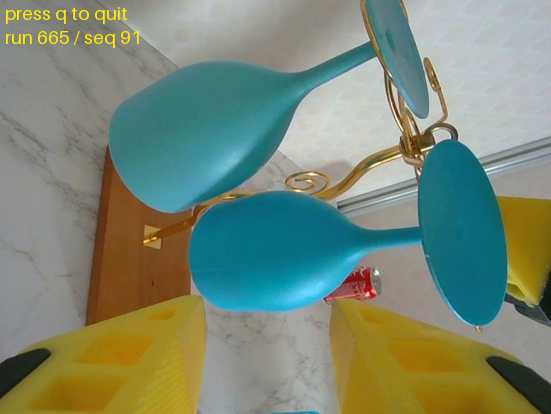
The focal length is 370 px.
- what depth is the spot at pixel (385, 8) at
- 154 millimeters
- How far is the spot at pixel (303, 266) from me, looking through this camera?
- 183 millimeters
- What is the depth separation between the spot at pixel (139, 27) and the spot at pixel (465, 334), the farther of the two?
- 248 millimeters
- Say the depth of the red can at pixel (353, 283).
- 719 millimeters
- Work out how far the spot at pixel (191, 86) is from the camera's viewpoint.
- 193 millimeters
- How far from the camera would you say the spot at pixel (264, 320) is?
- 588 millimeters
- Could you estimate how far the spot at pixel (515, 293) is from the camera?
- 193 millimeters
